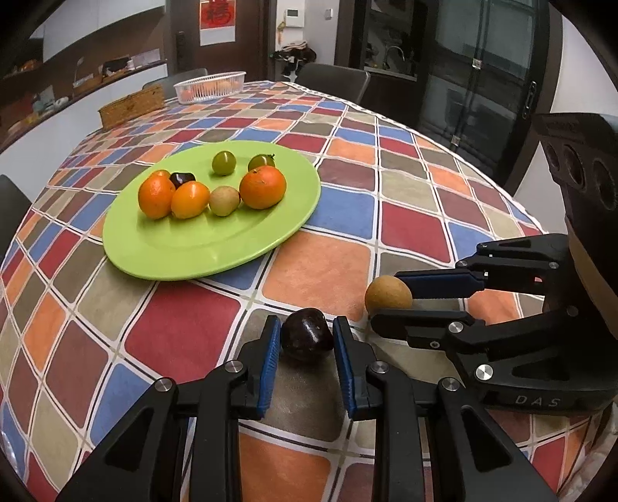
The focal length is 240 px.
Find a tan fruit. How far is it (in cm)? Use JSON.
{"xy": [387, 292], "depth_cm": 12.5}
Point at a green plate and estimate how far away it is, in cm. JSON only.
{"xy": [168, 248], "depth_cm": 16.4}
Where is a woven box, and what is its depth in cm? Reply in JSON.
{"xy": [146, 100], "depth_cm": 53.8}
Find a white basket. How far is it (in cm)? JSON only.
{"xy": [215, 86], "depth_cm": 57.3}
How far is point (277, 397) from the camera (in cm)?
11.1
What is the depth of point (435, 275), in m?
0.13
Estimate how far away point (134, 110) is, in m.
0.53
